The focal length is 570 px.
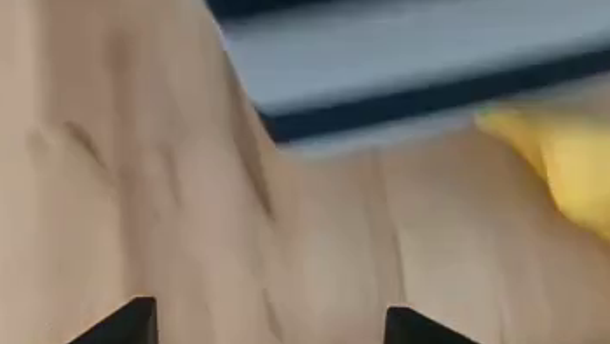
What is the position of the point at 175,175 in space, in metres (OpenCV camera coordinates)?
(-0.065, 0.002, 0.278)

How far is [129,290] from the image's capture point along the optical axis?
10.26 inches

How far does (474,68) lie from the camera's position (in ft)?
0.642

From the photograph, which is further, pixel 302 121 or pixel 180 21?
pixel 180 21

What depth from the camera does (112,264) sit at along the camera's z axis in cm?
26.4

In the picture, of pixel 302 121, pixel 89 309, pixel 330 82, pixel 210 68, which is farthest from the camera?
pixel 210 68

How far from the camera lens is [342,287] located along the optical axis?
26.7cm

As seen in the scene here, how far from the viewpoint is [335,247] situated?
0.894 feet

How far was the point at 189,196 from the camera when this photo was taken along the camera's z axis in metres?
0.275

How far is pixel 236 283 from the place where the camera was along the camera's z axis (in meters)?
0.265

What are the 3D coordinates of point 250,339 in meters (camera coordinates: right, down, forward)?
(-0.026, 0.078, 0.258)

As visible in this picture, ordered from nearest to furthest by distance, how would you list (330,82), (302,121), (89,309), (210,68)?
1. (330,82)
2. (302,121)
3. (89,309)
4. (210,68)

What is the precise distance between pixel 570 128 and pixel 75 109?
239 millimetres

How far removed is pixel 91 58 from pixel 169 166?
0.243 feet

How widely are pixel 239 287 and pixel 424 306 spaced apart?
0.086m

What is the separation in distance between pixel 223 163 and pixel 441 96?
113 millimetres

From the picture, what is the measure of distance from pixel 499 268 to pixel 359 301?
0.066 metres

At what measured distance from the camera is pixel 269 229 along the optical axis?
0.273 m

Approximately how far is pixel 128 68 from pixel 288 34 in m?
0.167

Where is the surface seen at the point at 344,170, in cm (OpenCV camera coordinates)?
(1.8, 0.0, 28.3)

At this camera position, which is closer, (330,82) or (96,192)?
(330,82)

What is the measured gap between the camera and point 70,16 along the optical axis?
297mm

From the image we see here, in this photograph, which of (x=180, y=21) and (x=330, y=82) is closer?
(x=330, y=82)
